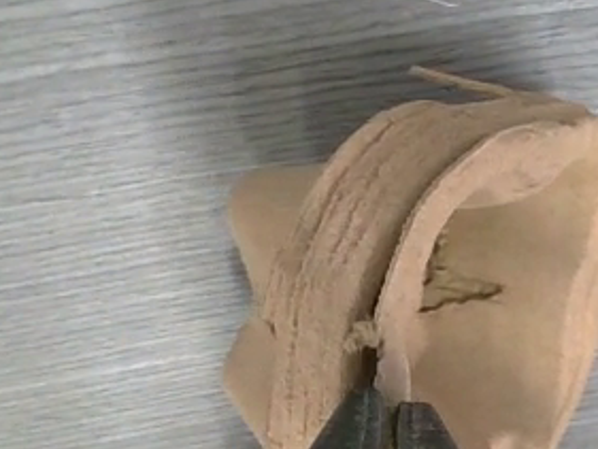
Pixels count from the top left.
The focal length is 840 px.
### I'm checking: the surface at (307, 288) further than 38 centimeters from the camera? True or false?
false

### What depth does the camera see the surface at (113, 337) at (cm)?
24.2 centimeters

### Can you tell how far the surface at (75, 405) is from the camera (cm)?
24.9 centimeters

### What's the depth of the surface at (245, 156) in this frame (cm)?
22.6 centimeters

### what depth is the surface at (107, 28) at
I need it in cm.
21.4 centimeters

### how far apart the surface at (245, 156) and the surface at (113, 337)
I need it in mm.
65 millimeters

